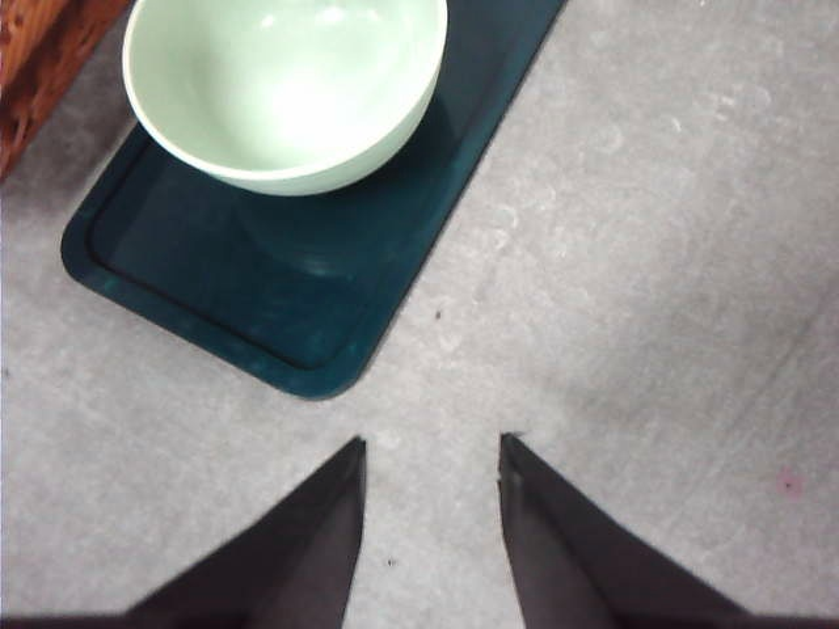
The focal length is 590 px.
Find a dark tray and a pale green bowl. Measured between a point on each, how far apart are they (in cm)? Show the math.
Dark tray: pixel (286, 287), depth ~ 27.3 cm
Pale green bowl: pixel (283, 97), depth ~ 29.3 cm
Gap in the image plane ~ 9.5 cm
Depth gap = 29.3 - 27.3 = 2.0 cm
Total distance = sqrt(gap in the image plane**2 + depth gap**2) = sqrt(9.5**2 + 2.0**2) = 9.7 cm
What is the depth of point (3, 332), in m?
0.283
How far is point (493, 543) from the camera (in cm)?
24.2
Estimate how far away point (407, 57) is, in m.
0.276
